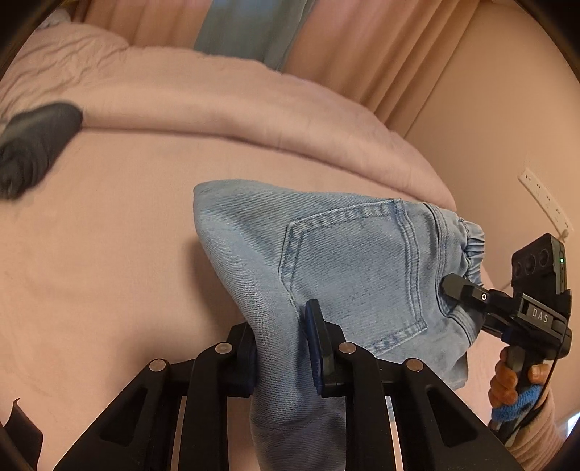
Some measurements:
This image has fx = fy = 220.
> I'm trying to tell which is farther from the camera, the pink bed at (109, 254) or the folded light-blue pants at (348, 261).
The pink bed
> I want to know how far the point at (181, 126) is from the camera. Use cm.
Approx. 34.4 cm
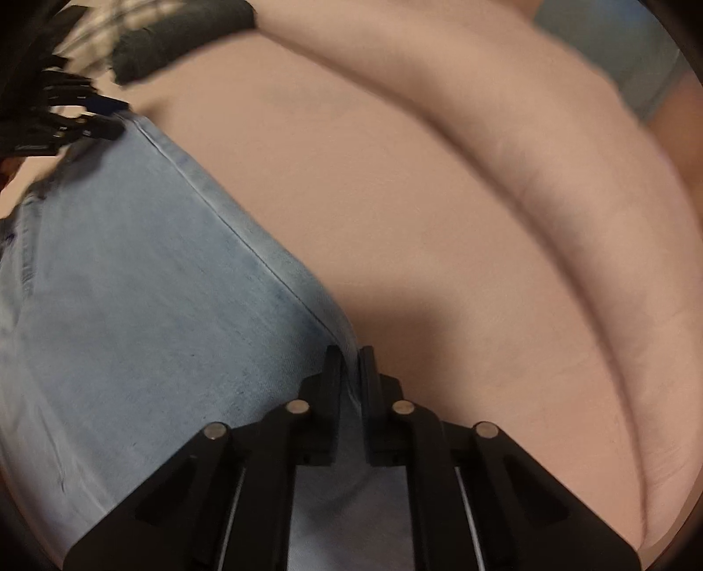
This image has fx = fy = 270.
> I want to know how far the pants at (131, 307) is from the camera. Use cm.
Approx. 10.5 cm
